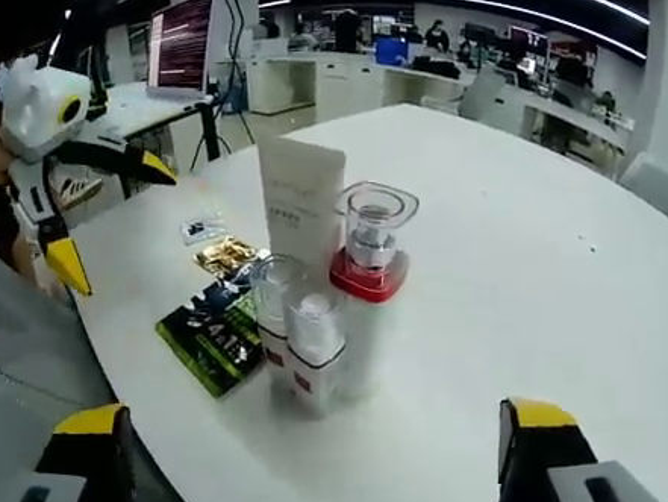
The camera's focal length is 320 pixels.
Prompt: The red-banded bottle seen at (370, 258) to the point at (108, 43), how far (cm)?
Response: 550.3

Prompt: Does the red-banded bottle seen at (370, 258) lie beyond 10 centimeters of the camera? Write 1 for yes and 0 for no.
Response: 1

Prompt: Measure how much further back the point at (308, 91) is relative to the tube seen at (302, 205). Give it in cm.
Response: 343.3

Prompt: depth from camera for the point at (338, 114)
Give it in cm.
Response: 274.6

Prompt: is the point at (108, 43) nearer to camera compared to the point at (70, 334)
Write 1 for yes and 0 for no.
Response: 0

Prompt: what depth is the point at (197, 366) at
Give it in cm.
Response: 25.1

